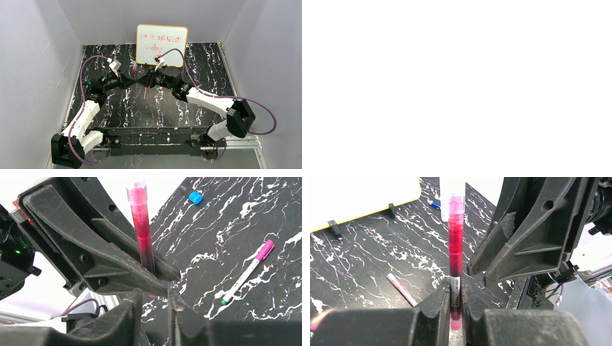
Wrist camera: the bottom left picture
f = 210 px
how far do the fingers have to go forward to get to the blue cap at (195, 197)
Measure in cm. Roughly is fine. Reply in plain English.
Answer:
Estimated 40 centimetres.
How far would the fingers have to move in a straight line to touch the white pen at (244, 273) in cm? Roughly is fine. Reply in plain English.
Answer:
That's about 27 centimetres.
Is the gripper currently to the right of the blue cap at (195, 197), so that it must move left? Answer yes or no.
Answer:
no
